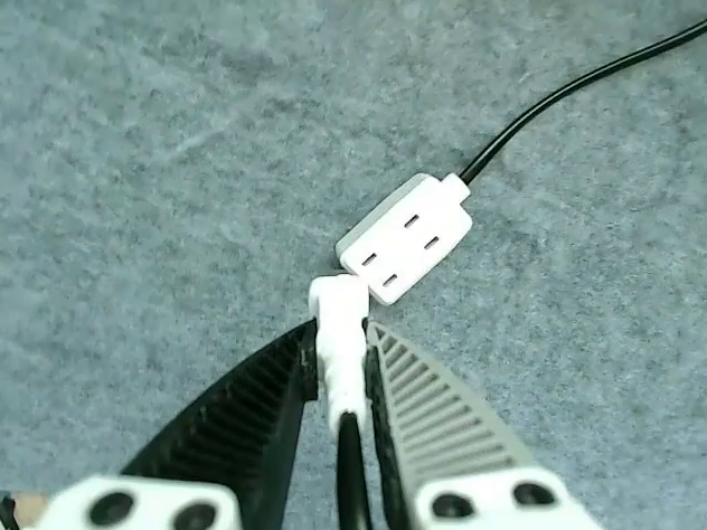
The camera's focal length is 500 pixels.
- What's the camera depth reading for the point at [339, 236]? Tell me briefly.
- That's 0.21 metres.
- Estimate the distance between the camera and the point at [261, 195]. Tell me briefly.
- 0.20 metres from the camera.
- What's the distance from my viewpoint to the point at [368, 176]? Tell me briefly.
- I'd say 0.20 metres.
- Now determine: the point at [56, 17] or the point at [36, 413], which is farther from the camera? Tell me briefly.
- Looks like the point at [36, 413].
- Kindly provide the distance between the point at [56, 17] and the point at [261, 195]. Tell me briefly.
- Roughly 0.09 metres in a straight line.
- Work out which of the point at [555, 223] and the point at [430, 476] is closer to the camera. Tell me briefly.
- The point at [430, 476], by the look of it.
- What is the distance between the point at [555, 223] and the point at [339, 236], measured point to point? Tell me briefly.
- Estimated: 0.09 metres.
- The point at [430, 476] is how far from the point at [36, 413]? Tell me briefly.
- Somewhere around 0.20 metres.
